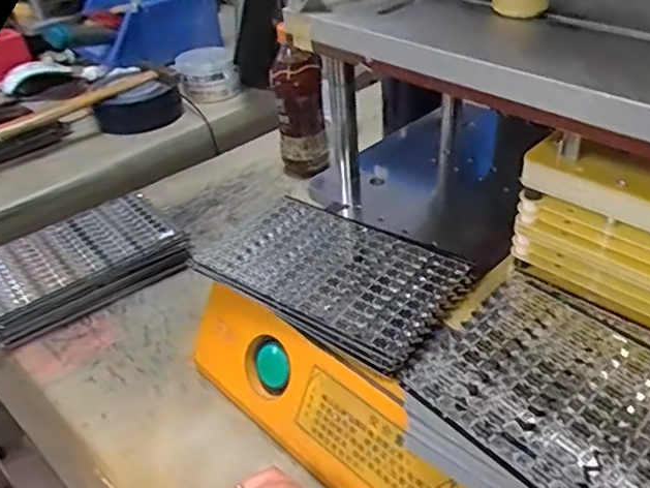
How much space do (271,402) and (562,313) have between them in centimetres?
23.4

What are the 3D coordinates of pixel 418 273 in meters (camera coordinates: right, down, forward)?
(0.073, 0.023, 0.455)

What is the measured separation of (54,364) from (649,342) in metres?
0.484

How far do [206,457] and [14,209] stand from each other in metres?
0.476

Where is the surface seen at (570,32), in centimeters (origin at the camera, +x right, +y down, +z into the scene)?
(15.0, -12.9, 35.0)

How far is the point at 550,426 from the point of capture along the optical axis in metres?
0.280

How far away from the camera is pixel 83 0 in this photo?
1077 millimetres

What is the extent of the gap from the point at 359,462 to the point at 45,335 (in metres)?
0.339

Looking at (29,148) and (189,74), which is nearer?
(29,148)

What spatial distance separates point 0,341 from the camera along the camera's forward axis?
1.832 ft

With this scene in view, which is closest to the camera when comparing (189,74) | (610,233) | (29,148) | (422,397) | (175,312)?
(422,397)

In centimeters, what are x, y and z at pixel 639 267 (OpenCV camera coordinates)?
(18.4, 1.4, 33.4)

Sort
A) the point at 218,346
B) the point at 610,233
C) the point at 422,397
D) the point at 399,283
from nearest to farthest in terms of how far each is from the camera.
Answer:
1. the point at 422,397
2. the point at 610,233
3. the point at 399,283
4. the point at 218,346

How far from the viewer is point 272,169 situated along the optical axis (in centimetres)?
82.4

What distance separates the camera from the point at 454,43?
36.7cm

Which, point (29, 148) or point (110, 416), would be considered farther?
point (29, 148)

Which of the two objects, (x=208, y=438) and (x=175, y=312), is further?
(x=175, y=312)

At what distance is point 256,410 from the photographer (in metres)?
0.470

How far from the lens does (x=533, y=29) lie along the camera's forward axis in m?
0.358

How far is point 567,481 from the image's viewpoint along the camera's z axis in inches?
10.10

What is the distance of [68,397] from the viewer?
50.7 centimetres

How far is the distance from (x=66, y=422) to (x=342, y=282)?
0.256 m

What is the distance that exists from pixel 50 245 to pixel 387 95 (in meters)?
0.482
